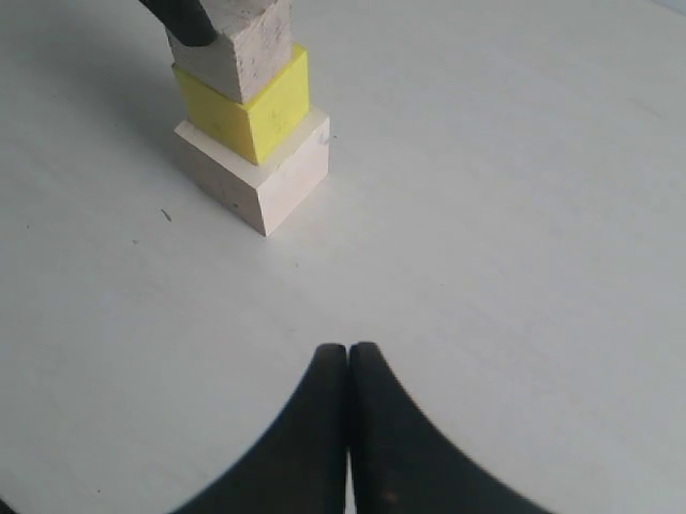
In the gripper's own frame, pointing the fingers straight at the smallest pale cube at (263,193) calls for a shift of 5.4 cm to the left and 2.7 cm down.
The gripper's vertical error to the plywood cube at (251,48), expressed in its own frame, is 6.9 cm up.
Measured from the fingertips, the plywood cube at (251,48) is 22.0 cm away.
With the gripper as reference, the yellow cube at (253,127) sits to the left.
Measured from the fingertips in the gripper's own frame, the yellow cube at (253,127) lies 5.3 cm to the left, 2.3 cm up and 23.0 cm forward.
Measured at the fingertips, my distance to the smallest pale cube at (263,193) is 26.3 cm.
